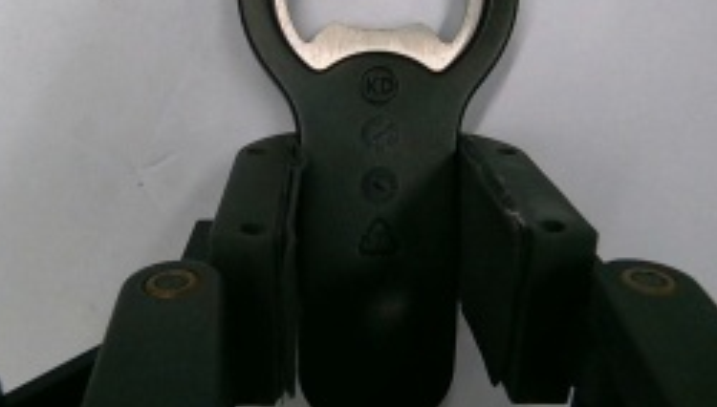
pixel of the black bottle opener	(380, 73)
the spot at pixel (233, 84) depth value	10.9 cm
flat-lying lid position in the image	not in view
